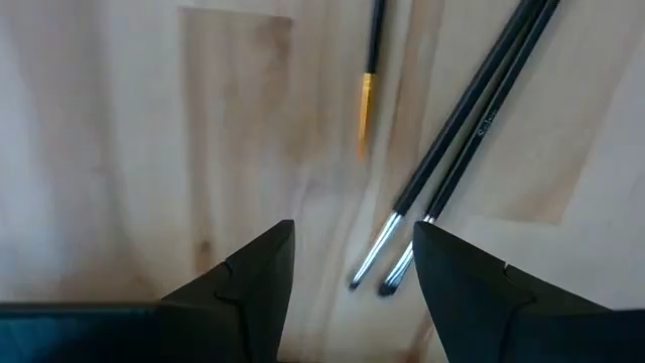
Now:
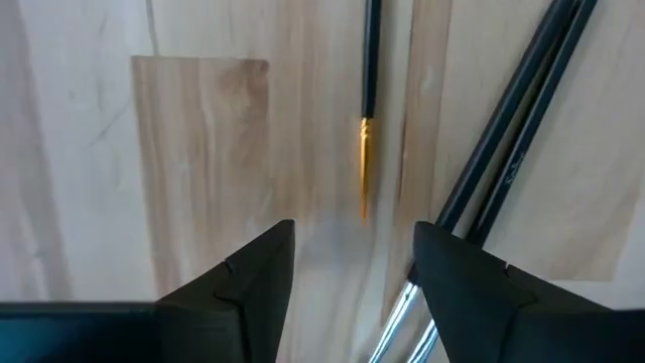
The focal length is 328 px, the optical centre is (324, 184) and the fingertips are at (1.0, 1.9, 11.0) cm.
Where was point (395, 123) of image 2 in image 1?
[393, 79]
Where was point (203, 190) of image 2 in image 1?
[232, 128]
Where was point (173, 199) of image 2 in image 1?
[208, 134]
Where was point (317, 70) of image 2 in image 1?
[334, 29]
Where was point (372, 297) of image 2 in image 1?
[363, 221]
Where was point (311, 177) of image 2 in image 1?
[322, 121]
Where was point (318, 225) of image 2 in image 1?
[325, 160]
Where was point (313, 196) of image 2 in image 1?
[322, 135]
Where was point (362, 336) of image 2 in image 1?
[353, 253]
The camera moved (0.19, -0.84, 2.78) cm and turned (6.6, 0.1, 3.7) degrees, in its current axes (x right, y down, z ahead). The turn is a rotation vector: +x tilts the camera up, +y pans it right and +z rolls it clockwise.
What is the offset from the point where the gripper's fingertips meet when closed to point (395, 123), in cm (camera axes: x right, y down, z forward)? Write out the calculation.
Same point in image 1: (393, 79)
Lens distortion: small
Corrected for the turn = (393, 79) rotated by (-6.6, -0.1, -3.7) degrees = (385, 115)
Disparity in x = 385 − 395 = -10 px
Pixels from centre = 385 − 324 = 61 px
Depth = (focal length × move right − pixels from centre × move ahead) / disparity = (328 × 0.19 − 61 × 2.78) / (-10) = (62.32 − 169.58) / (-10) = -107.26 / (-10) = 10.7 cm
Right of the camera = (x − centre x) × depth / focal length = (395 − 324) × 10.7 / 328 = 2.3 cm
Down from the camera = (y − centre y) × depth / focal length = (123 − 184) × 10.7 / 328 = -2.0 cm
Offset = (right, down, depth) − fingertips = (2.3, -2.0, 10.7) − (1.0, 1.9, 11.0) = (1.3, -3.9, -0.3) cm
Between the fingers? no
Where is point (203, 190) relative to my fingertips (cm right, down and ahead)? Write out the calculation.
Same point in image 1: (232, 128)
Lens distortion: small
Corrected for the turn = (232, 128) rotated by (-6.6, -0.1, -3.7) degrees = (230, 172)
Disparity in x = 230 − 203 = 27 px
Pixels from centre = 230 − 324 = -94 px
Depth = (focal length × move right − pixels from centre × move ahead) / disparity = (328 × 0.19 − (-94) × 2.78) / 27 = (62.32 − (-261.32)) / 27 = 323.64 / 27 = 12.0 cm
Right of the camera = (x − centre x) × depth / focal length = (203 − 324) × 12.0 / 328 = -4.4 cm
Down from the camera = (y − centre y) × depth / focal length = (190 − 184) × 12.0 / 328 = 0.2 cm
Offset = (right, down, depth) − fingertips = (-4.4, 0.2, 12.0) − (1.0, 1.9, 11.0) = (-5.4, -1.7, 1.0) cm
Between the fingers? no
